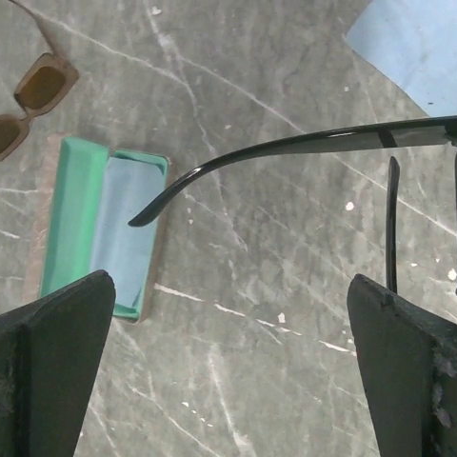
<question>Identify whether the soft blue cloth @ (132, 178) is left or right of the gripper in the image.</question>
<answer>Looks like left.</answer>
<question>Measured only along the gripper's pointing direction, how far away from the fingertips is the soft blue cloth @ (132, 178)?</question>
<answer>The soft blue cloth @ (132, 178) is 8.2 inches ahead.</answer>
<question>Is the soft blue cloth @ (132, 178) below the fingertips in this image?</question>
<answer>No.</answer>
